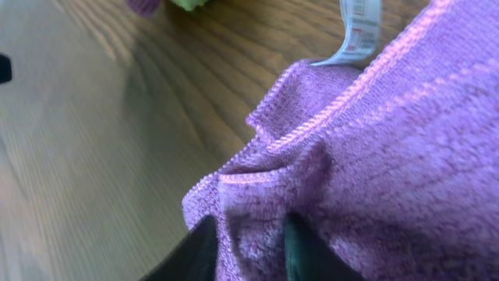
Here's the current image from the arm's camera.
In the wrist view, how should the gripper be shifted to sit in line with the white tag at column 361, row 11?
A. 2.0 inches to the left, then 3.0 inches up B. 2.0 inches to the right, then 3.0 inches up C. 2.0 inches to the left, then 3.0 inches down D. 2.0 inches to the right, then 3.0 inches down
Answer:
B
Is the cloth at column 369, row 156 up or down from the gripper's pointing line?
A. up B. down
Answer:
A
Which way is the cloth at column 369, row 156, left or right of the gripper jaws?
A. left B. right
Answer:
B
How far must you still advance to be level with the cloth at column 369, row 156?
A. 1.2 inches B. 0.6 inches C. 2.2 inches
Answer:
B
